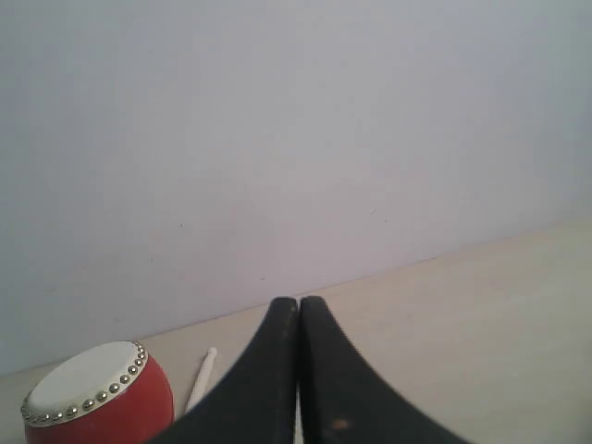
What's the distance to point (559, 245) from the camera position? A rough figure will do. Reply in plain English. Measured from the camera, point (559, 245) is 613 mm away.
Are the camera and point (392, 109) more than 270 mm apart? Yes.
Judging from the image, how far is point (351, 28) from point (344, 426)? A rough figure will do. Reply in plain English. A string stretched from point (351, 28) to point (344, 426) would measure 593 mm.
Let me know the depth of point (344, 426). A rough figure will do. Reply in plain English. By my estimate, point (344, 426) is 64 mm from the camera.
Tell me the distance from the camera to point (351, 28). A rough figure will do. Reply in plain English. Point (351, 28) has a depth from the camera of 593 mm.
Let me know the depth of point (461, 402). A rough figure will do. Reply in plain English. Along the camera's viewing axis, point (461, 402) is 407 mm out.
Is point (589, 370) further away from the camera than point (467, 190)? No.
